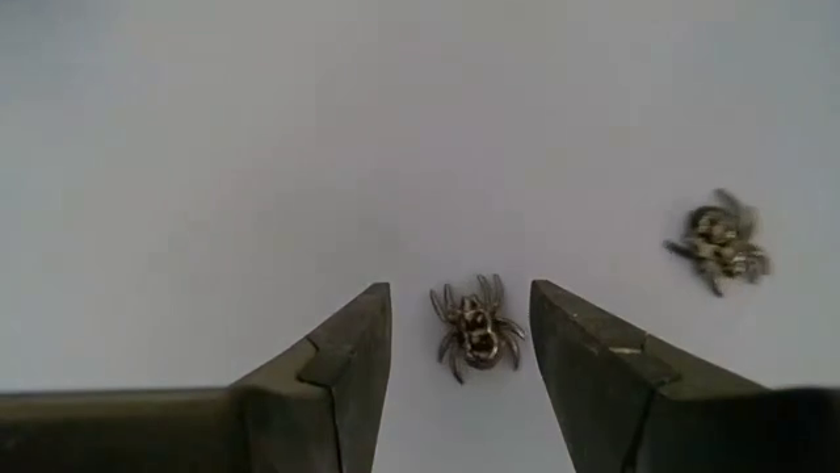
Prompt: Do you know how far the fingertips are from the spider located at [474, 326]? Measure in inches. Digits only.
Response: 1.0

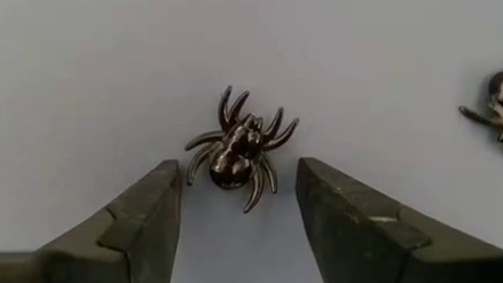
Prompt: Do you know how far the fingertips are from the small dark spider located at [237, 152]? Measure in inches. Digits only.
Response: 0.5

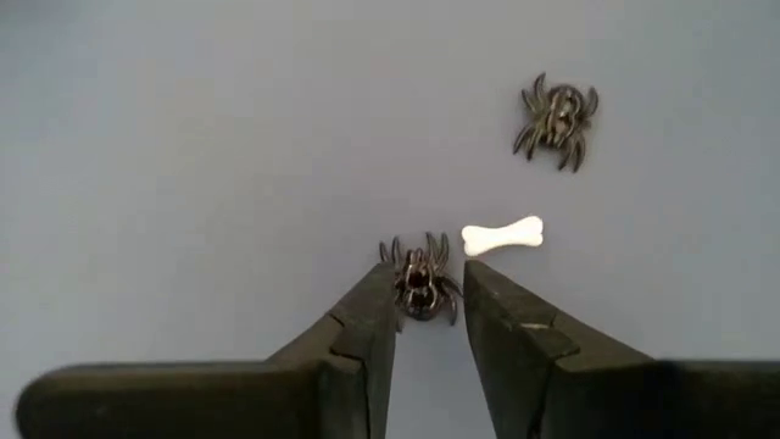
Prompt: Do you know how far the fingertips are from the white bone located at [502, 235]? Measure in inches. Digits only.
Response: 1.3

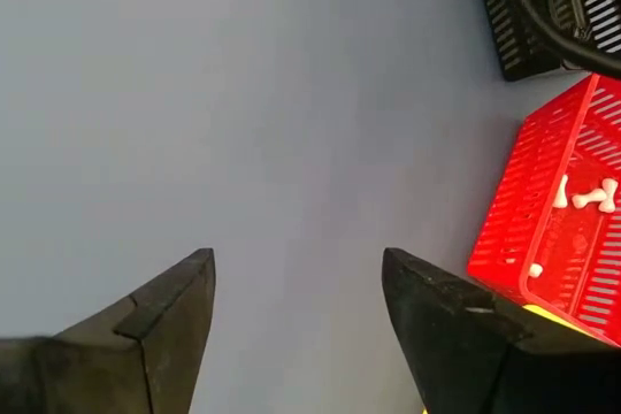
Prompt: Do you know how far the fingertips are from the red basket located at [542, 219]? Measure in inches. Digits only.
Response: 6.4

